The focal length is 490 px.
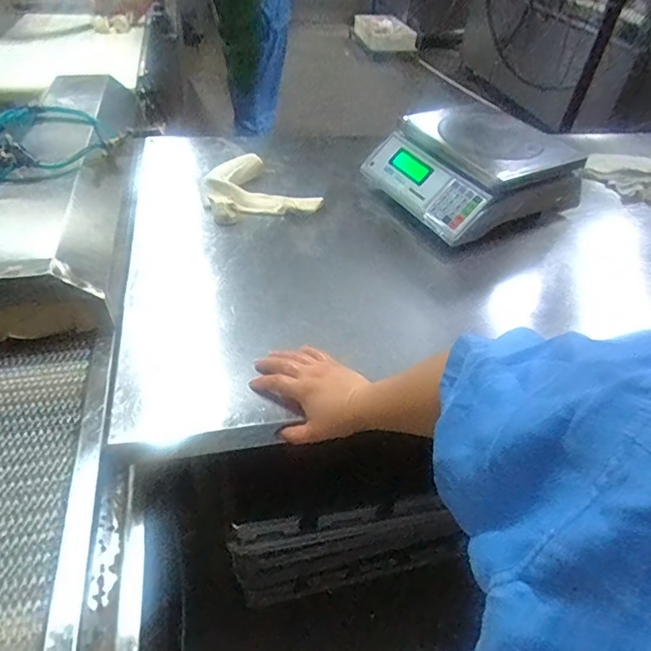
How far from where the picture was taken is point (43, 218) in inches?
25.73

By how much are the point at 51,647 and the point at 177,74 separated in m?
1.982

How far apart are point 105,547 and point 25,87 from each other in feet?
4.104

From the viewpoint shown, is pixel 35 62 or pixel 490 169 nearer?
pixel 490 169

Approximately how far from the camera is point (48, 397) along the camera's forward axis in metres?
0.582

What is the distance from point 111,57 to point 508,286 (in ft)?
4.744

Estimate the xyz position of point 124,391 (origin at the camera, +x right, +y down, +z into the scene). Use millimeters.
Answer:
(-241, 79, 587)

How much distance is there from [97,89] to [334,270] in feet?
2.053

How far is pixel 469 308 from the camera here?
0.766m

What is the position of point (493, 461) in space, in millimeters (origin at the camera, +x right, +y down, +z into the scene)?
(97, 78, 282)

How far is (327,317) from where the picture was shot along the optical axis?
706mm

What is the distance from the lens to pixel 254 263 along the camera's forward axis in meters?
0.774

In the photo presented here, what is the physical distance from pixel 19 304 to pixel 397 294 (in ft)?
1.691

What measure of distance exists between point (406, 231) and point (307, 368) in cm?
40.8

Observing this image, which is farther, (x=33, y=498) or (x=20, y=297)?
(x=20, y=297)

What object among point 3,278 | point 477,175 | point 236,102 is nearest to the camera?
point 3,278

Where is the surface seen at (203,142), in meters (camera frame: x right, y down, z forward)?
(-0.271, -0.406, 1.088)

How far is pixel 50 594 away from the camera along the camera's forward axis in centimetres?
43.0

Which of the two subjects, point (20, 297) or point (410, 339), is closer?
point (20, 297)

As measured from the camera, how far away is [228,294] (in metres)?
0.723

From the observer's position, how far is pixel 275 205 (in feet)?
2.884

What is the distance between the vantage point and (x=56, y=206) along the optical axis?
26.77 inches

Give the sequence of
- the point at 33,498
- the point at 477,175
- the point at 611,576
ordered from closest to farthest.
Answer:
the point at 611,576 → the point at 33,498 → the point at 477,175
